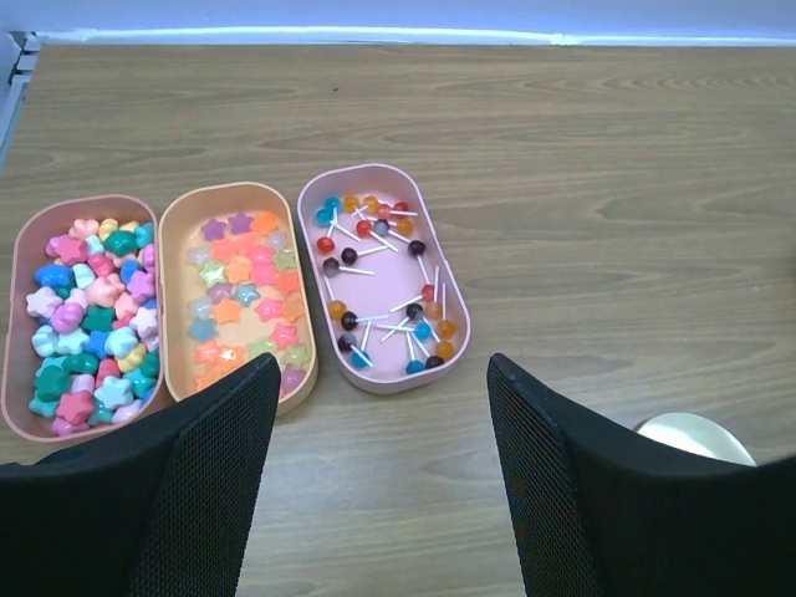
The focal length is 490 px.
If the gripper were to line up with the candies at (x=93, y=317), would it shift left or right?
left

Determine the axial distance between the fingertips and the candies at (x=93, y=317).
14.2 cm

